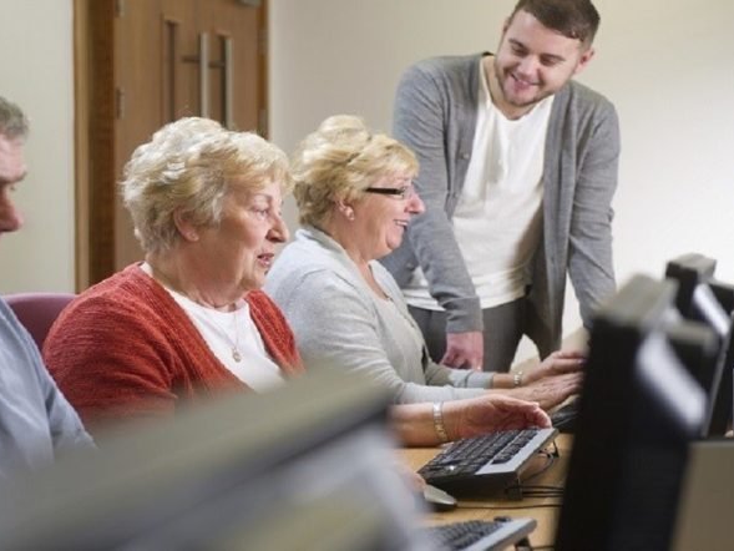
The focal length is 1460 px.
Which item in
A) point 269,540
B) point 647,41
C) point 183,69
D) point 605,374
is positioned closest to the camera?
point 269,540

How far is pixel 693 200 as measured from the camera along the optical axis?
577 centimetres

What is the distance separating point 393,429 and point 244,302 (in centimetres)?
189

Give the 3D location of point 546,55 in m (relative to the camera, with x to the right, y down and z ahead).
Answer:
(0.41, -0.51, 3.37)

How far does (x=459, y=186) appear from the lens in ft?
12.0

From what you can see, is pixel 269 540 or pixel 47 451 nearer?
pixel 269 540

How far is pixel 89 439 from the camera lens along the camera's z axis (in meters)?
1.89

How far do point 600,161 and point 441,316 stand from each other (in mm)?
590

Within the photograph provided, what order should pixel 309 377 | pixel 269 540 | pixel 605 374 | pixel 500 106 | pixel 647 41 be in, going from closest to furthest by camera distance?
pixel 269 540, pixel 309 377, pixel 605 374, pixel 500 106, pixel 647 41

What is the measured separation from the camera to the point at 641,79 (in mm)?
5713

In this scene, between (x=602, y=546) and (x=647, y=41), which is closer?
(x=602, y=546)

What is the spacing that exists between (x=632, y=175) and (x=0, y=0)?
9.60ft

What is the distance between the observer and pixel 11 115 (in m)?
1.69

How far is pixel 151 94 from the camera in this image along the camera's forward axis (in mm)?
4443

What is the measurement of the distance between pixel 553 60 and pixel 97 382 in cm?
170

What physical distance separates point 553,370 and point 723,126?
324cm

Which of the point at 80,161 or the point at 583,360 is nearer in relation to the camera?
the point at 583,360

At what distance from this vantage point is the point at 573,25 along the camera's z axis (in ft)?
11.1

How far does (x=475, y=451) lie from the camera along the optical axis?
7.56 ft

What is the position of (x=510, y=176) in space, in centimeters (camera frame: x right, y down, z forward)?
(36, -25, 371)

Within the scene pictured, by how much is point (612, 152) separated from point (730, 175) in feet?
7.15

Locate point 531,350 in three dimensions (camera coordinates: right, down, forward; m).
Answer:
(0.64, 0.29, 5.68)

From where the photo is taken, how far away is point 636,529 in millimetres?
738
